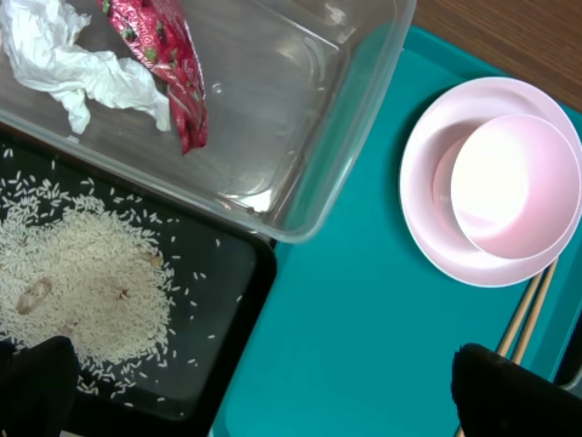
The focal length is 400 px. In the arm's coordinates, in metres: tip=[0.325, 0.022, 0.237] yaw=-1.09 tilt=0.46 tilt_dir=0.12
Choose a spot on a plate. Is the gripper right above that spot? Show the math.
Plate: at (488, 97)
Where the gripper would land: (216, 250)
Offset right in the picture ≈ 0.239 m
Offset up in the picture ≈ 0.137 m
Picture right, in the arm's axes = (cos(yaw), sin(yaw)) = (cos(-1.09), sin(-1.09)) = (0.462, -0.887)
Picture up, in the arm's axes = (-sin(yaw), cos(yaw)) = (0.887, 0.462)
Move = offset right * picture right + offset up * picture up = 0.239 * (0.462, -0.887) + 0.137 * (0.887, 0.462) = (0.232, -0.149) m
Goal = tip + move = (0.325, 0.022) + (0.232, -0.149) = (0.557, -0.127) m
Distance to move = sqrt(0.232^2 + (-0.149)^2) = 0.276 m
Lined up (within 0.02 m)? 0.276 >= 0.02, so no
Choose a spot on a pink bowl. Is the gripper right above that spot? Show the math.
Pink bowl: at (517, 170)
Where the gripper would land: (216, 250)
Offset right in the picture ≈ 0.275 m
Offset up in the picture ≈ 0.072 m
Picture right, in the arm's axes = (cos(yaw), sin(yaw)) = (cos(-1.09), sin(-1.09)) = (0.462, -0.887)
Picture up, in the arm's axes = (-sin(yaw), cos(yaw)) = (0.887, 0.462)
Move = offset right * picture right + offset up * picture up = 0.275 * (0.462, -0.887) + 0.072 * (0.887, 0.462) = (0.191, -0.211) m
Goal = tip + move = (0.325, 0.022) + (0.191, -0.211) = (0.516, -0.189) m
Distance to move = sqrt(0.191^2 + (-0.211)^2) = 0.285 m
Lined up (within 0.02 m)? 0.285 >= 0.02, so no
